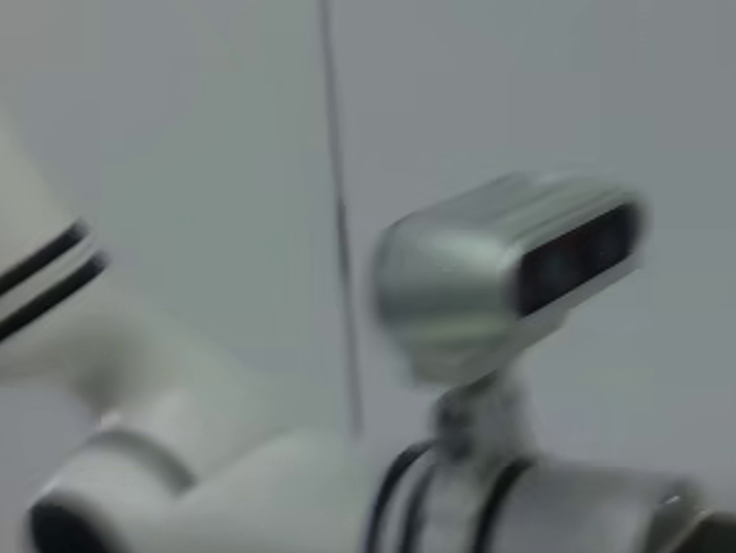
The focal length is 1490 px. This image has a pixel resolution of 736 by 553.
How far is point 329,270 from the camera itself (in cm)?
84.4

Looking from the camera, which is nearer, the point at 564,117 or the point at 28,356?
the point at 28,356

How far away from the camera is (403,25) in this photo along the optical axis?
82.8 centimetres

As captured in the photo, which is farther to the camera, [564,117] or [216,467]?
[564,117]

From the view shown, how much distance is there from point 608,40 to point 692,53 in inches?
1.96

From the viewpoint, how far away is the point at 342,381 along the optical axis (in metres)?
0.854

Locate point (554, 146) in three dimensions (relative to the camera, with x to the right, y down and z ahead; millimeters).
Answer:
(106, -74, 846)

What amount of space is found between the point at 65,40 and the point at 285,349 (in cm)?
20.8

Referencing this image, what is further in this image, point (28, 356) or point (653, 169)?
point (653, 169)

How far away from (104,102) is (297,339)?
0.169 metres

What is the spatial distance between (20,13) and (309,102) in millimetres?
161

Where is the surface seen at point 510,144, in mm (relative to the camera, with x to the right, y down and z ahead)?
(81, -75, 844)

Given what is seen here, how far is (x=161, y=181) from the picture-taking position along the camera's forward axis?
2.713 feet

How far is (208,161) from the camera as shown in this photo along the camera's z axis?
2.717 feet

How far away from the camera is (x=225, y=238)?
835mm

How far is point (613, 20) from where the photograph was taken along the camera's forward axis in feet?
2.752

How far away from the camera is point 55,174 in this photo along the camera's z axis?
0.822 m

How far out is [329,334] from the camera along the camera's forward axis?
849 millimetres

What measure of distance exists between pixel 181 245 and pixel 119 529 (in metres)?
0.336

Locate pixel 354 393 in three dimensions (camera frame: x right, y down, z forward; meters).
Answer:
(-0.008, 0.067, 0.855)

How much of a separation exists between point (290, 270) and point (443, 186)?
0.099 m
